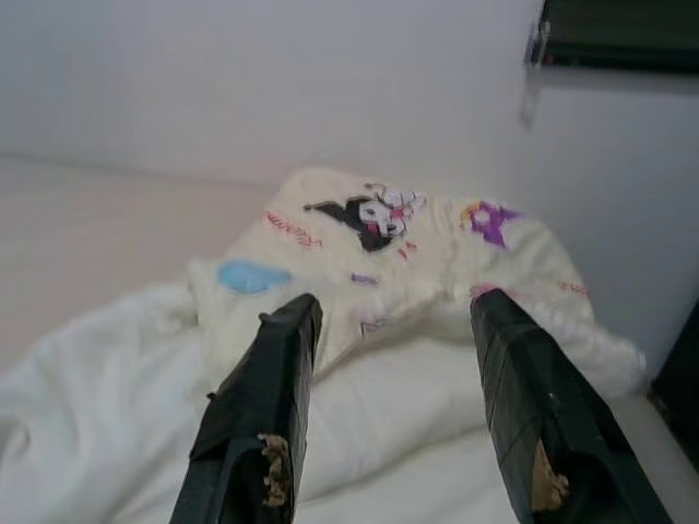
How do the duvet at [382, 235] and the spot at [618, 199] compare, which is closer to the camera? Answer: the duvet at [382, 235]
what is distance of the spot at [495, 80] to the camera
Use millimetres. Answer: 897mm
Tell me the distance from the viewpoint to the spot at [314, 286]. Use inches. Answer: 20.7in
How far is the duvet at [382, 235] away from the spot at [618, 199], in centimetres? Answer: 56.0cm
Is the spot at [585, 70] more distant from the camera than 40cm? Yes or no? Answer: yes
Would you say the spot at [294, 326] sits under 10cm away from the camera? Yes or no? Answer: yes
